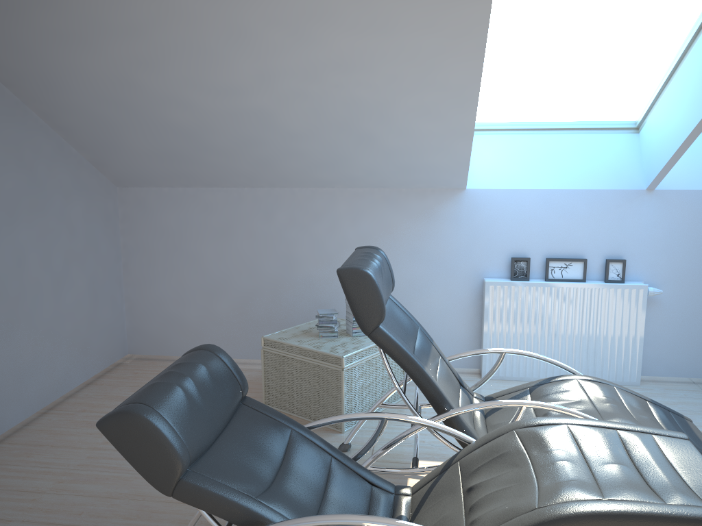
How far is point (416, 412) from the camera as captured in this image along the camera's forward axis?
2.83 meters

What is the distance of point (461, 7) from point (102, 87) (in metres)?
2.20

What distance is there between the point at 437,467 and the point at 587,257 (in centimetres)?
277

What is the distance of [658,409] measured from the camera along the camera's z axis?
3186 mm

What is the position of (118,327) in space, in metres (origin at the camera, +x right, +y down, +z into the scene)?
(-1.98, 0.55, 5.18)

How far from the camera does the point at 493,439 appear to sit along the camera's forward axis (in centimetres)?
242

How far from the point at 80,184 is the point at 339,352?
2.38m

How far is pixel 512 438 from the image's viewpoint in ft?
7.71

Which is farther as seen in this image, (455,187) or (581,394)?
(455,187)

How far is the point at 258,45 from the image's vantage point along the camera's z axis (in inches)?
127

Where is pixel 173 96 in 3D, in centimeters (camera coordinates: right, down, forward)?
(-109, -103, 375)

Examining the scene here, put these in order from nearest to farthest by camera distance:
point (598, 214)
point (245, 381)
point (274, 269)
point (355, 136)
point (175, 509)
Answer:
point (245, 381) → point (175, 509) → point (355, 136) → point (598, 214) → point (274, 269)

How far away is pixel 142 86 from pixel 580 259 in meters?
3.34

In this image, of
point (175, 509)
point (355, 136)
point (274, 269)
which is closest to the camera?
point (175, 509)

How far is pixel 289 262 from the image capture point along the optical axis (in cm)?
502

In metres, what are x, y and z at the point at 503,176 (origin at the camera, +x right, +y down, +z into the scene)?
(1.19, -0.68, 4.74)

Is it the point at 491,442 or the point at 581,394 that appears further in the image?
the point at 581,394

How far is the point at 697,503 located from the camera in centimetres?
183

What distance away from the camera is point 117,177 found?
16.1ft

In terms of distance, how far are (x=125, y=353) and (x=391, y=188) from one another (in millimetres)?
2722

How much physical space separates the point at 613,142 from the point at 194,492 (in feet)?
13.6

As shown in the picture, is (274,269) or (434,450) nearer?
(434,450)

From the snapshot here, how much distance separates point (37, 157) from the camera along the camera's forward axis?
408 cm
